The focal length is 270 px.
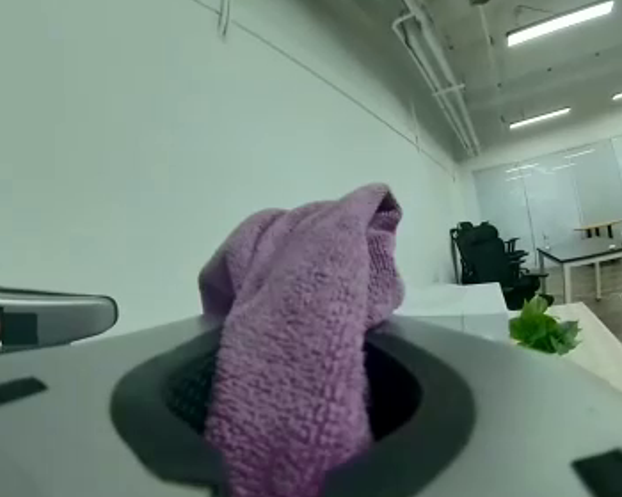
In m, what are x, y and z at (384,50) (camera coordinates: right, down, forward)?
(0.921, -2.272, 2.532)

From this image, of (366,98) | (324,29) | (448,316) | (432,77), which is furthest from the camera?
(432,77)

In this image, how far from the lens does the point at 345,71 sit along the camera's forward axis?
5.516 ft

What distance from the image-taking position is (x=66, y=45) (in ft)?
1.342

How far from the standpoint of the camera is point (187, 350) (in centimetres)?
7.8

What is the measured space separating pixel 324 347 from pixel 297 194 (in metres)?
1.104

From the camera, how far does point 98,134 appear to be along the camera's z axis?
528mm

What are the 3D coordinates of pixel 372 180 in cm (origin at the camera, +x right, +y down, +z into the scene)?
(42.5, -45.5, 177.1)

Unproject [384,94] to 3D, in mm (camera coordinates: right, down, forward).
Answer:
(749, -1461, 2276)

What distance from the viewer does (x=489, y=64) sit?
10.888 ft

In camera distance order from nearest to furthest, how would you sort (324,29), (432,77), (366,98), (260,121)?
(260,121), (324,29), (366,98), (432,77)

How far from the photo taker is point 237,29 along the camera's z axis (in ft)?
2.840

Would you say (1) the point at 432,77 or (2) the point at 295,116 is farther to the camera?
(1) the point at 432,77

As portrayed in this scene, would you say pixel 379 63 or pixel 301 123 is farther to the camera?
pixel 379 63

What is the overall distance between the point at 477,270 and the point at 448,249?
129.3 cm

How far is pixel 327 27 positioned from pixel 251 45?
3.416 feet

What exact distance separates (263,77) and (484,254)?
2.466 m

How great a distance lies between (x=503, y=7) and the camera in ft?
6.557

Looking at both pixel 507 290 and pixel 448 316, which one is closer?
pixel 448 316

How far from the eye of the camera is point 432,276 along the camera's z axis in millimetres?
2773

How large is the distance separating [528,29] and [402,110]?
1.559 metres

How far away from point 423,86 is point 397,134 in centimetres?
211.3

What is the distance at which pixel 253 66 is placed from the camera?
94.5 centimetres
